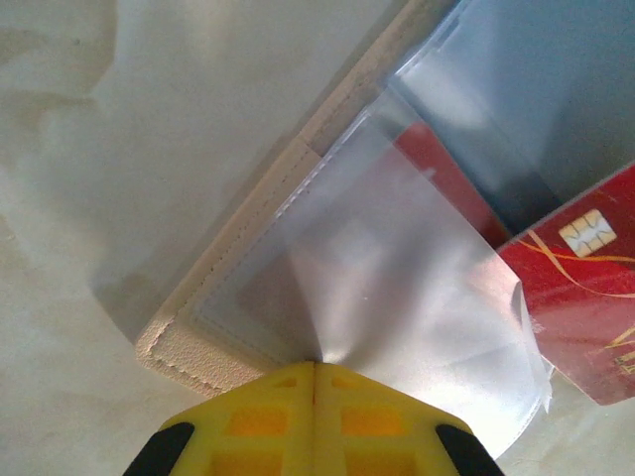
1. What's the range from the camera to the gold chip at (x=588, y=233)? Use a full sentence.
Seen from the camera, the gold chip at (x=588, y=233) lies at a depth of 8.4 centimeters.
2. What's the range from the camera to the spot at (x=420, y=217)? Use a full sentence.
Seen from the camera, the spot at (x=420, y=217) lies at a depth of 8.3 centimeters.
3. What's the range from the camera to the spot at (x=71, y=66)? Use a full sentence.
Seen from the camera, the spot at (x=71, y=66) lies at a depth of 6.6 centimeters.
